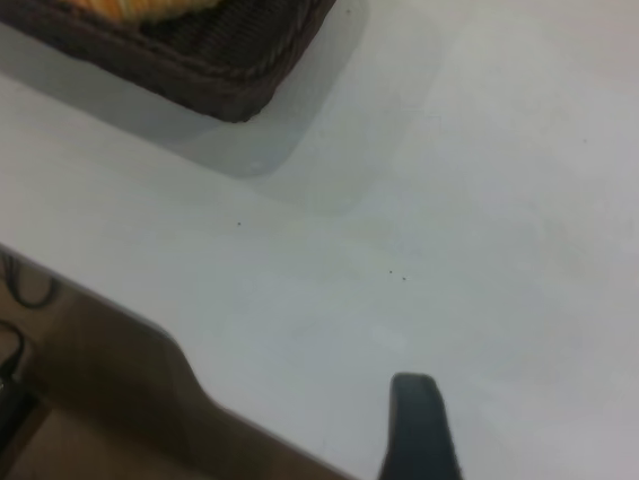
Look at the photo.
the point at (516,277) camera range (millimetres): 456
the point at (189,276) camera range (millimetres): 441
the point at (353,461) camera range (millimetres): 401
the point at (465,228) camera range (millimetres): 468
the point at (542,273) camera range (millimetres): 458
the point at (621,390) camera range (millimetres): 429
